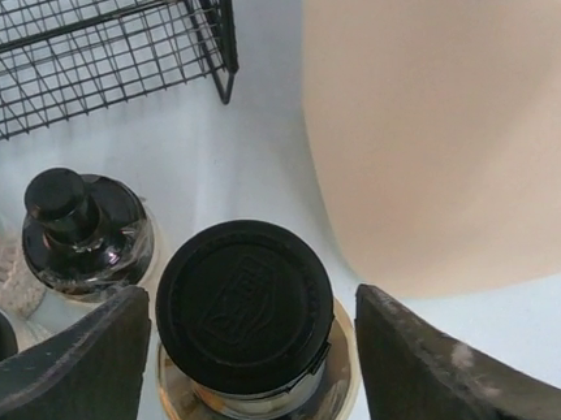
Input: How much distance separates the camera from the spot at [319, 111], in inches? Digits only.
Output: 11.9
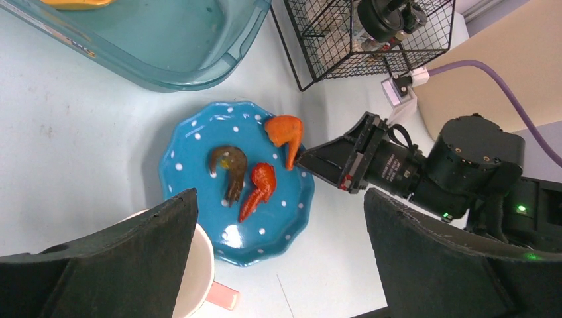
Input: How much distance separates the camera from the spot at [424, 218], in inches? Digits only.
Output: 3.9
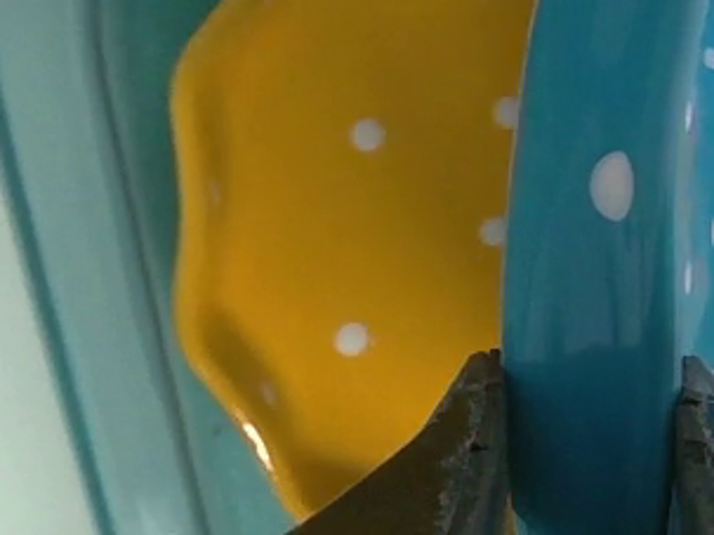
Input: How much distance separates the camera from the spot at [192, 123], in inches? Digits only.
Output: 8.3
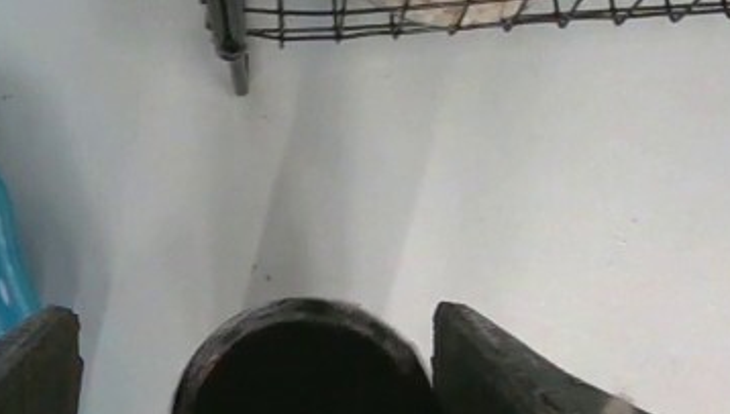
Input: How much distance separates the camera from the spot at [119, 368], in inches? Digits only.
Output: 9.0
